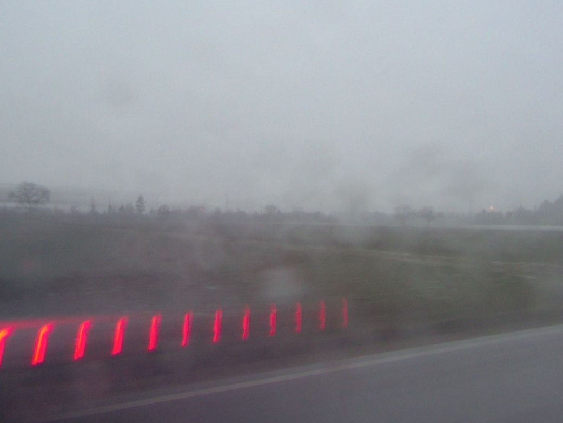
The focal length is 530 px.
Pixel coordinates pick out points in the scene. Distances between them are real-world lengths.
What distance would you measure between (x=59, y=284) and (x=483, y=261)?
109 ft

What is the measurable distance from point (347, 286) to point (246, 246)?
568 millimetres

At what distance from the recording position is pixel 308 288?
270 centimetres

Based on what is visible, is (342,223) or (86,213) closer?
(86,213)

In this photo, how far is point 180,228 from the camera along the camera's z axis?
2296 millimetres

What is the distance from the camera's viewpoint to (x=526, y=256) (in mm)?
37064

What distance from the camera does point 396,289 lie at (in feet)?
9.80

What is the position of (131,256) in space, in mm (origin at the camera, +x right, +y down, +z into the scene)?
(-658, 188, 2274)

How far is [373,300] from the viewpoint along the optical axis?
9.29 ft

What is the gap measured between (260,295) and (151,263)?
0.58m

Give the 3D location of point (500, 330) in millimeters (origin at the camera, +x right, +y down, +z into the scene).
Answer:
(3356, 1758, 8595)

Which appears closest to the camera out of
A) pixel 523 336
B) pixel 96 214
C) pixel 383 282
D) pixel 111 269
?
pixel 96 214

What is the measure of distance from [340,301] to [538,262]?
112ft

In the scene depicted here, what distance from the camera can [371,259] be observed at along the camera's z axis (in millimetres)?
3079

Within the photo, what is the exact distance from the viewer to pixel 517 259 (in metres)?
36.3

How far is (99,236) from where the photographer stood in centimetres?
236

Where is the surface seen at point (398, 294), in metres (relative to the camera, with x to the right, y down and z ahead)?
(0.67, 0.46, 3.15)

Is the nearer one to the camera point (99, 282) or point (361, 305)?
point (99, 282)

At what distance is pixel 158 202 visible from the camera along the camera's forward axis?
2356mm

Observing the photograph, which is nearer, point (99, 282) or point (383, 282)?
point (99, 282)

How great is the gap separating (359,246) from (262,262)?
2.77ft

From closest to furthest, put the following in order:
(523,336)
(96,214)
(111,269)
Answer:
(96,214)
(111,269)
(523,336)

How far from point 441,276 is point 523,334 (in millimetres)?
19393
